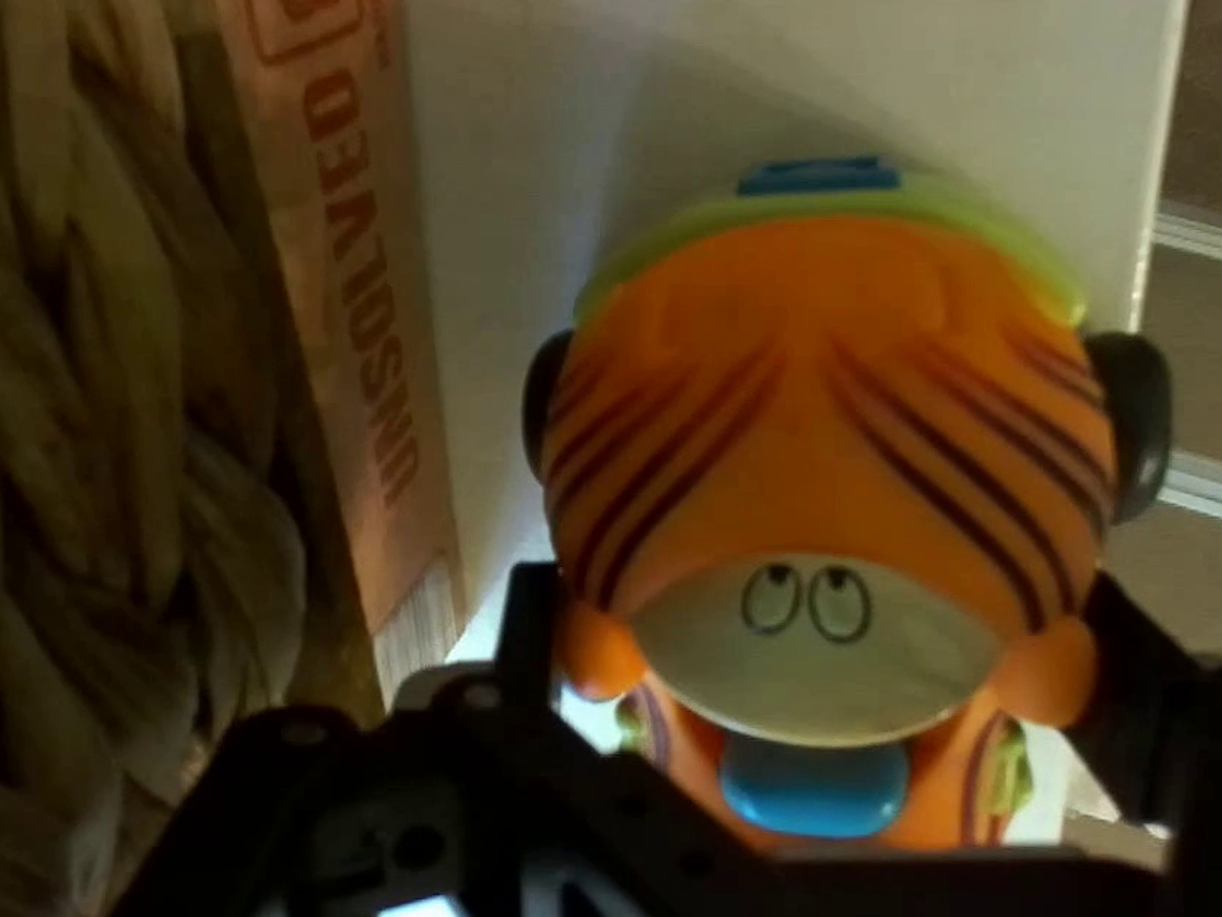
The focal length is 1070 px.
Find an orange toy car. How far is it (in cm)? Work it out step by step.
Position in the image: (841, 440)
Edges: (576, 327), (1092, 675)
Apparent size = sqrt((1092 - 576)^2 + (675 - 327)^2) = 622 px
Real size: about 8.2 cm
Distance from the camera = focal length * real size / apparent size = 1070 * 8.2 / 622 = 14.1 cm
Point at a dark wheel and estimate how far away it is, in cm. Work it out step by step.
Position in the image: (1128, 362)
Edges: (1122, 333), (1152, 501)
Apparent size = sqrt((1152 - 1122)^2 + (501 - 333)^2) = 171 px
Real size: about 2.5 cm
Distance from the camera = focal length * real size / apparent size = 1070 * 2.5 / 171 = 15.6 cm
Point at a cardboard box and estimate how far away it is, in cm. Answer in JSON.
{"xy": [295, 76], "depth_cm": 14.8}
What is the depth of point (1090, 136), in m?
0.157
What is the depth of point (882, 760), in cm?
15.9
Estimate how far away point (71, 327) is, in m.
0.101
